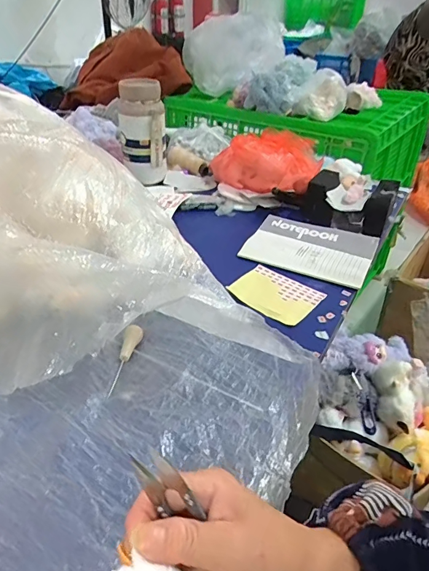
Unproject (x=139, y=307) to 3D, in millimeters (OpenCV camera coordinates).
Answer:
(-73, 22, 404)

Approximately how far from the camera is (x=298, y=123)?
102.6cm

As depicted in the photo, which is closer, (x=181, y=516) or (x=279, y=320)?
(x=181, y=516)

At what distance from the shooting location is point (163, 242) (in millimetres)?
512

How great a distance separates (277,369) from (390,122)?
2.885 feet

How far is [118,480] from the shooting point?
1.201 feet

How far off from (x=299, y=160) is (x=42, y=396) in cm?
64.8

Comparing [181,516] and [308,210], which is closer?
[181,516]

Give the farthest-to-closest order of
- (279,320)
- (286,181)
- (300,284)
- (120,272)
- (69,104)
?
(69,104), (286,181), (300,284), (279,320), (120,272)

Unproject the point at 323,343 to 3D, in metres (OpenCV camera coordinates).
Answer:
(0.138, 0.073, 0.530)

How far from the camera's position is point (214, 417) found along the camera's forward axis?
0.43m

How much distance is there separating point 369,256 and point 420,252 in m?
0.70

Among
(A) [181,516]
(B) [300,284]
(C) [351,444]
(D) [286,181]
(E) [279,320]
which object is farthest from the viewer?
(D) [286,181]

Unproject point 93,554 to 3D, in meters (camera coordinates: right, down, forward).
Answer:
(-0.091, 0.204, 0.317)

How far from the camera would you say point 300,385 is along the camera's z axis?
44.3 centimetres

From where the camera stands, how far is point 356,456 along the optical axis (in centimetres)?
73.1

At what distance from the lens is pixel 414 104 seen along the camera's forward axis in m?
1.22

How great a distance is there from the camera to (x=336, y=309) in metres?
0.58

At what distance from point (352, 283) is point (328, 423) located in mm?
306

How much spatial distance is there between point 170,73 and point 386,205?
76.1 cm

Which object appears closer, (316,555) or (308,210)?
(316,555)

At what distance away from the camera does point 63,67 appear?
239.5 cm

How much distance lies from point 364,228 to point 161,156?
0.43 m
